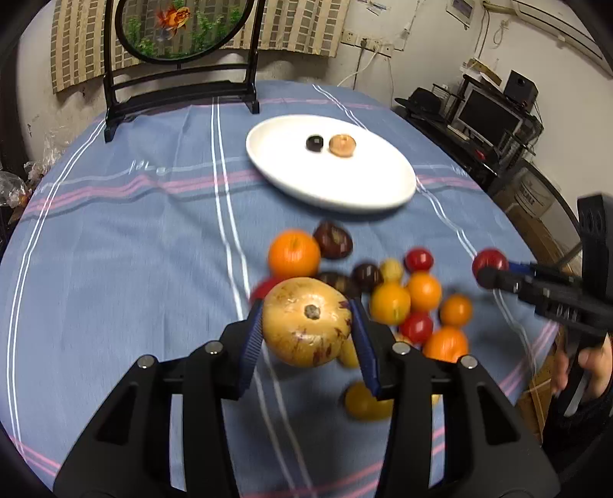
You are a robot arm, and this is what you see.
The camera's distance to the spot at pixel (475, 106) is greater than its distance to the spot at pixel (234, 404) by 90.8 centimeters.
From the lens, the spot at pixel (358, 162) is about 36.3 centimeters away.
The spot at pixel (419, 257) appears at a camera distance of 22.8 centimeters.
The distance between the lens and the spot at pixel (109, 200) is 21.8 centimeters.
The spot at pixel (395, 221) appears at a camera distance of 28.9 centimeters.
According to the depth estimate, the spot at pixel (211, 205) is 25.5 centimeters from the camera.
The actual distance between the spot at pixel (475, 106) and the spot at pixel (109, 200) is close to 179.0 centimeters.
